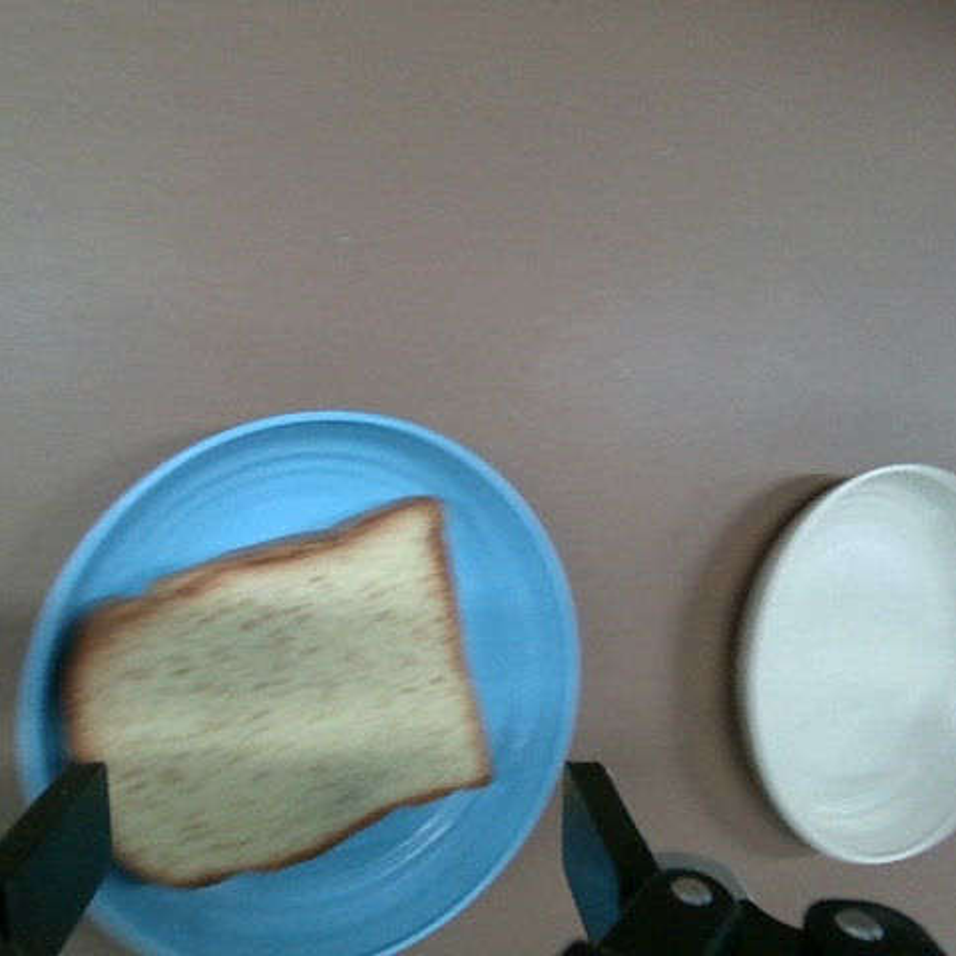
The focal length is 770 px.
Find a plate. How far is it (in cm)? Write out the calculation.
Pixel: (879, 658)
Edge pixels: (878, 471), (878, 861)
Size in the image = 861 - 471 = 390 px
Actual size ≈ 19.7 cm
Depth = focal length · actual size / size in the image = 770 · 19.7 / 390 = 38.9 cm
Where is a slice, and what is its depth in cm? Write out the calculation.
Pixel: (267, 702)
Edge pixels: (234, 555), (325, 850)
Size in the image = √((325 - 234)² + (850 - 555)²) = 309 px
Actual size ≈ 11.0 cm
Depth = focal length · actual size / size in the image = 770 · 11.0 / 309 = 27.4 cm
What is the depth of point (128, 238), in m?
0.27
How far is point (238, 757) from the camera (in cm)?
26.1
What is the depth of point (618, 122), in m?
0.34
